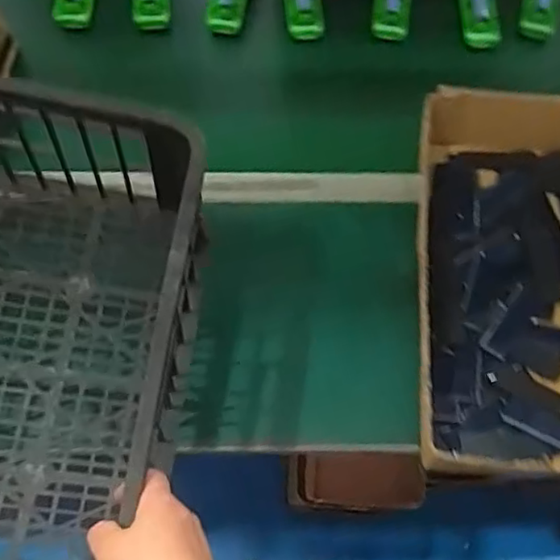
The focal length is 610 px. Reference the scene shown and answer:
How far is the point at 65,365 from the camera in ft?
1.926

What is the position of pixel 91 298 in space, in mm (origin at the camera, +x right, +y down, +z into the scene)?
(-179, 24, 621)

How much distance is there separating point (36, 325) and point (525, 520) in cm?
102.0

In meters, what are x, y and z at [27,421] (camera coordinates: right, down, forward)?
(-0.224, 0.131, 0.560)

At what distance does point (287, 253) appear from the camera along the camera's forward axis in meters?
0.720

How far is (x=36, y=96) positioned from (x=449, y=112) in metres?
0.432

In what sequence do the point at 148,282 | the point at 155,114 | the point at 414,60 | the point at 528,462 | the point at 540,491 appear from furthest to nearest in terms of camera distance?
the point at 540,491 → the point at 414,60 → the point at 148,282 → the point at 155,114 → the point at 528,462

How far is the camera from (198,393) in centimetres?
63.9

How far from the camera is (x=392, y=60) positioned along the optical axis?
35.10 inches

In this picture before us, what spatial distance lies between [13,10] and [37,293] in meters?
0.510

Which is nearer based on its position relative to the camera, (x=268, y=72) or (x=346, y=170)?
(x=346, y=170)

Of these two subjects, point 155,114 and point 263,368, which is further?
point 263,368

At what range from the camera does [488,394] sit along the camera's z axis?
595 millimetres

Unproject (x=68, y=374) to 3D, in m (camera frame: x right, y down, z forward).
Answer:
(-0.194, 0.092, 0.583)

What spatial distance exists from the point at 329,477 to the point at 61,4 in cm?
80.6

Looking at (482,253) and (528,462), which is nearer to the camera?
(528,462)

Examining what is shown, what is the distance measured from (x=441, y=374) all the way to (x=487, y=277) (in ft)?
0.428

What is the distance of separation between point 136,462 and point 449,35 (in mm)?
733

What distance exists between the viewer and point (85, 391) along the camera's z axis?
576 millimetres

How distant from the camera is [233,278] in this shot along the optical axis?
700 millimetres

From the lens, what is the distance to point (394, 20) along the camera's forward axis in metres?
0.879

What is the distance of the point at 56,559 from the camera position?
504mm

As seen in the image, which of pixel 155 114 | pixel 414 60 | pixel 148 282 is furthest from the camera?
pixel 414 60
